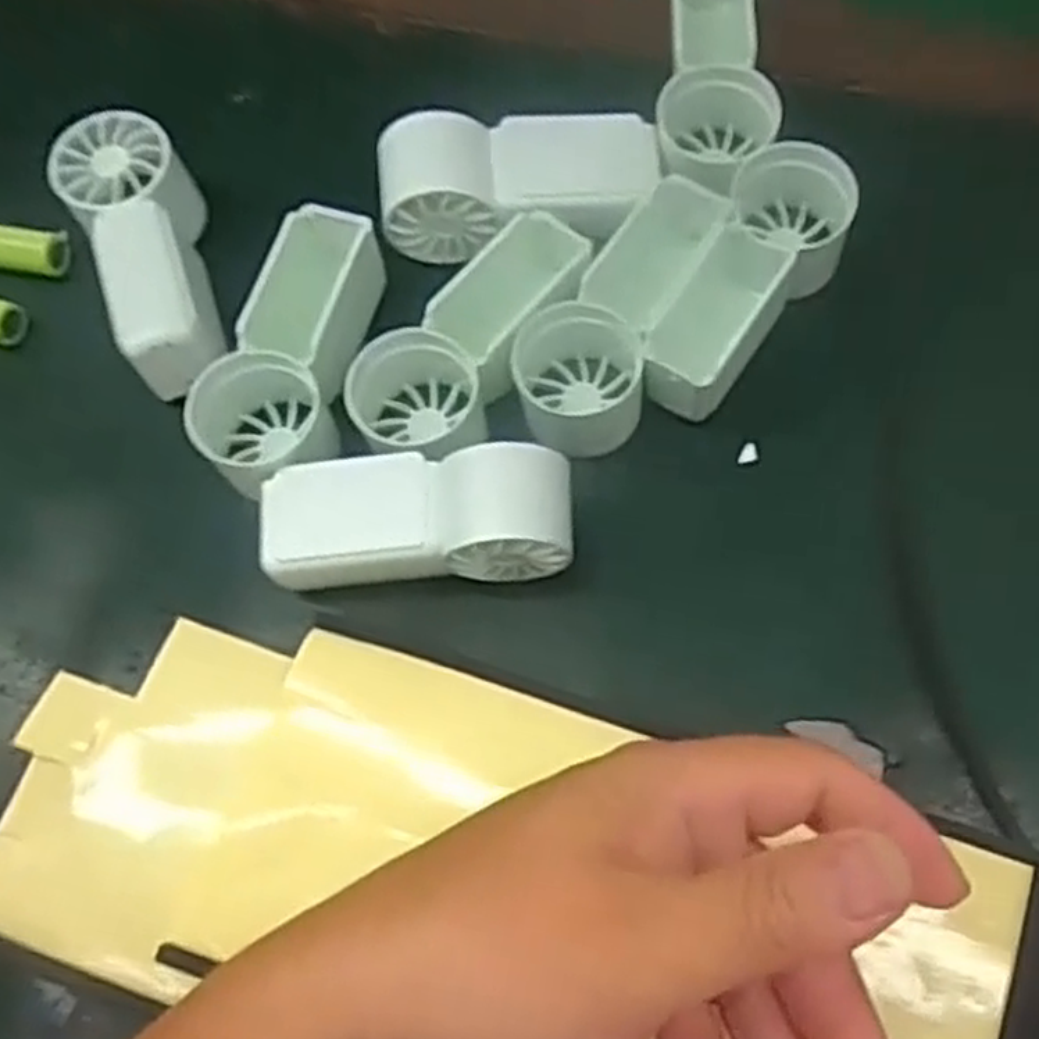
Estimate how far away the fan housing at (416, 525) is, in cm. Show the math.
Endpoints: (259, 521), (571, 509)
True size ≈ 9.6 cm
Size in the image = √((571 - 259)² + (521 - 509)²) = 312 px
Focal length ≈ 1090 px
Distance from the camera = focal length · true size / size in the image = 1090 · 9.6 / 312 = 33.5 cm
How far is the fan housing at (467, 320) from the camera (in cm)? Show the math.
Endpoints: (366, 441), (592, 247)
True size ≈ 9.6 cm
Size in the image = √((592 - 366)² + (441 - 247)²) = 298 px
Distance from the camera = focal length · true size / size in the image = 1090 · 9.6 / 298 = 35.1 cm
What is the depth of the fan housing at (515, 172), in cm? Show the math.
Endpoints: (377, 175), (660, 175)
True size ≈ 9.6 cm
Size in the image = 660 - 377 = 283 px
Distance from the camera = focal length · true size / size in the image = 1090 · 9.6 / 283 = 37.0 cm
